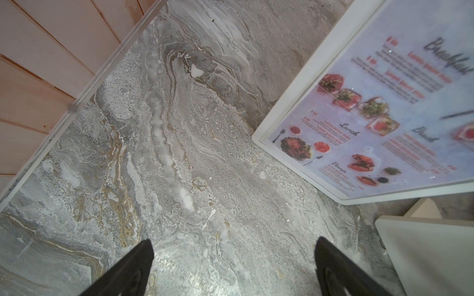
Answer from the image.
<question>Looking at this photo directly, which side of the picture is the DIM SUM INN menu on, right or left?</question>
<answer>right</answer>
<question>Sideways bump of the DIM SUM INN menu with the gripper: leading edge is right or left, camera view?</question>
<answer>right</answer>
